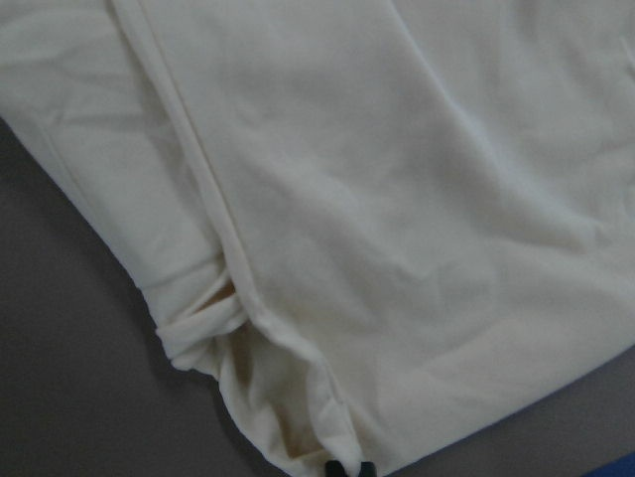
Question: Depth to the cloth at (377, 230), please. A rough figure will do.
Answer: That's 15cm.

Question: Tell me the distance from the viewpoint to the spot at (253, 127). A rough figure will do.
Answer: 13cm, roughly.

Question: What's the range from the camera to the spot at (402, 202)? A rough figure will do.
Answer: Estimated at 16cm.

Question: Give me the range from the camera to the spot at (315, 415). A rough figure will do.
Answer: Around 15cm.

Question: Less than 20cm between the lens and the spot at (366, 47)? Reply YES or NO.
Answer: YES

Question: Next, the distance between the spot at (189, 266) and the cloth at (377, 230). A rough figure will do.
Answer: About 6cm.

